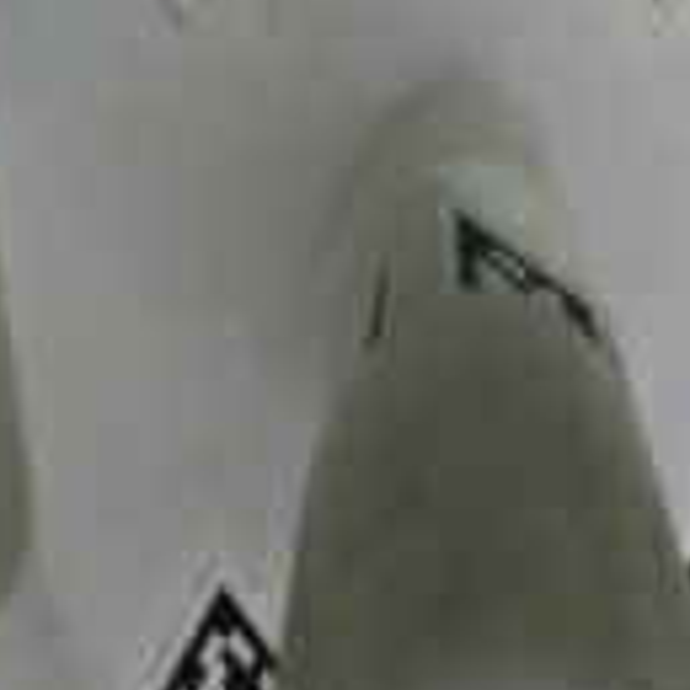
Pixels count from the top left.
Query: Give the 3D distance separating the point at column 157, row 457 and the point at column 131, row 430.
Result: 0.5 cm
Query: Give the 3D distance separating the point at column 66, row 66 and the point at column 628, row 216.
Result: 9.2 cm
Query: Give the 3D distance separating the point at column 232, row 318 and the point at column 526, row 61.
Result: 5.5 cm
Query: Please report the distance between the lens and the point at column 131, row 430.
Result: 15.4 cm
Query: Find the depth of the point at column 526, row 61.
Result: 13.5 cm
Query: Let me know the depth of the point at column 66, row 66.
Result: 14.2 cm
Query: Does the point at column 232, row 318 fall at a range of less than 30 cm from the camera? (yes/no)
Result: yes
Query: Depth to the point at column 157, row 457, please.
Result: 15.5 cm
